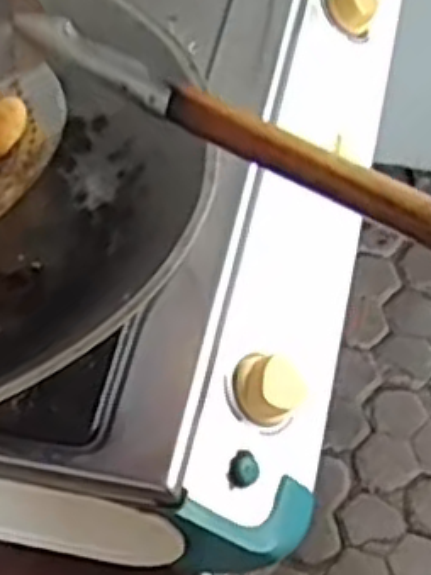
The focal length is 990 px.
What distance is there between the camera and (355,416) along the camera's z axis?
1.590 m

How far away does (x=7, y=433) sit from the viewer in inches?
24.12

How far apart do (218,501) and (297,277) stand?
20.2 centimetres

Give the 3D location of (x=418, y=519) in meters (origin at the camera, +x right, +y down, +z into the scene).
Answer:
(0.313, 0.358, 1.482)

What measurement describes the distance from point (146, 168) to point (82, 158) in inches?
2.15

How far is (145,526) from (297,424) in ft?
0.465

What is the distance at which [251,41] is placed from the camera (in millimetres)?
824

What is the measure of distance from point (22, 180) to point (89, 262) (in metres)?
0.108

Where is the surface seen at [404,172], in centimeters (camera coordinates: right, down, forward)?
(34.2, -20.6, 178.5)

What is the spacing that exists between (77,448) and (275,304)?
213 millimetres

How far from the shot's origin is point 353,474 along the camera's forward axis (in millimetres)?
1530

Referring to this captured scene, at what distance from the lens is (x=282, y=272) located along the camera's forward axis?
0.764 meters

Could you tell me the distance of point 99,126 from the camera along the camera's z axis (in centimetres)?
66.9

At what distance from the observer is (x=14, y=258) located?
0.642 m

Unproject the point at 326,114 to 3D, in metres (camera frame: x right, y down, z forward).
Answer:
(0.096, -0.147, 0.858)

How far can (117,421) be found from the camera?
62.7 centimetres

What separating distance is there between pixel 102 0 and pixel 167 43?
58 millimetres

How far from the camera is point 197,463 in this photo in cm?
65.2
